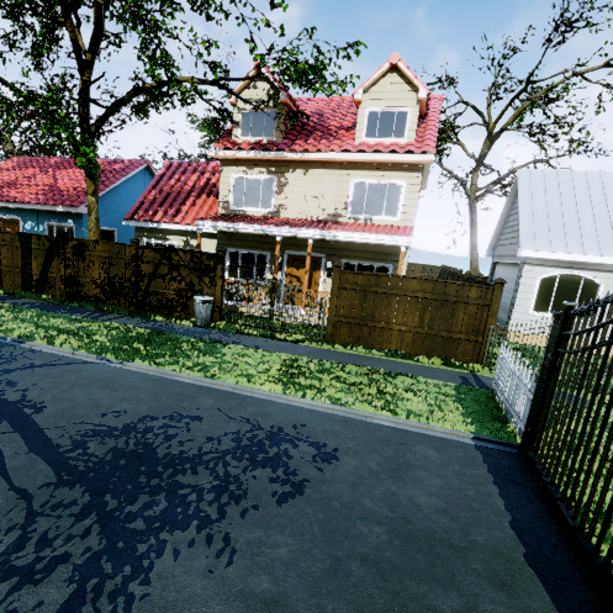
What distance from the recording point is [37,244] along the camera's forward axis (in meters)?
14.9

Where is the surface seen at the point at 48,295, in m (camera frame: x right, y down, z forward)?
(-10.38, -0.44, 15.10)

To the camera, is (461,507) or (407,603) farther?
(461,507)

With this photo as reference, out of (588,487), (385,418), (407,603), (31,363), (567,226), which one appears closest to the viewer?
(407,603)

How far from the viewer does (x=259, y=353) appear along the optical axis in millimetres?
10740

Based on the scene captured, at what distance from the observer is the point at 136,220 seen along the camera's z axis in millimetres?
18858

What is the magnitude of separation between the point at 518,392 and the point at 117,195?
72.0ft

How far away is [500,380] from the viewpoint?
9.16 metres

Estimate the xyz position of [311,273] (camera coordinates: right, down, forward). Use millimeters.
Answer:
(137, -1317, 16533)

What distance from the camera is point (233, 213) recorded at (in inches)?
667

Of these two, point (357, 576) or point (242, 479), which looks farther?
point (242, 479)

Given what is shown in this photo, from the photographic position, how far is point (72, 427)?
571 centimetres

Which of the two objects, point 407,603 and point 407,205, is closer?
point 407,603

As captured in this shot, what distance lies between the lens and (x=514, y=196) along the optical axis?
18343 mm

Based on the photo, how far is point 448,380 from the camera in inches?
400

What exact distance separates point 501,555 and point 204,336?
944 cm

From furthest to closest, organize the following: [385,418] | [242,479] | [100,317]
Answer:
[100,317], [385,418], [242,479]

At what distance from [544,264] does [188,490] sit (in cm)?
1466

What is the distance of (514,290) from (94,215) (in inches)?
657

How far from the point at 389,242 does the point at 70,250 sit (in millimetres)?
11717

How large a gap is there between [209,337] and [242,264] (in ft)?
20.0

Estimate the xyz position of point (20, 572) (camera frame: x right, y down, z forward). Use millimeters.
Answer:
(-2560, 2380, 3121)

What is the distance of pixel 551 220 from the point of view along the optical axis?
15.3m
